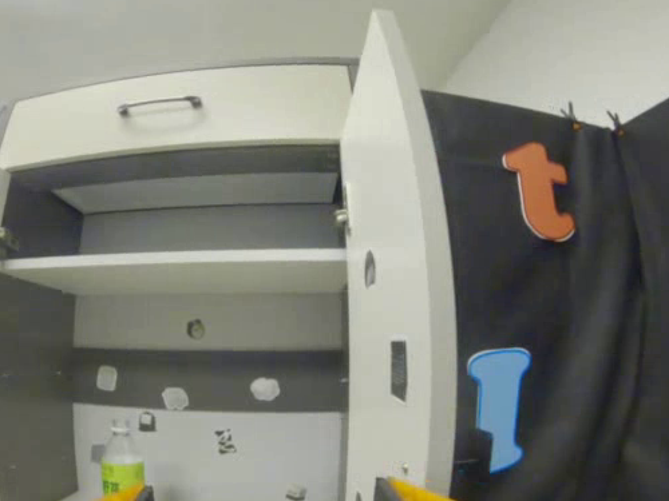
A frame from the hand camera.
Judging by eye, the spot at (371, 51) is 14 inches from the camera.
A string stretched from the spot at (551, 353) to the spot at (371, 51) would measure 34 inches.
The estimated depth of the spot at (493, 50) from the camera is 81 inches.
The camera is separated from the spot at (569, 183) by 41 inches.
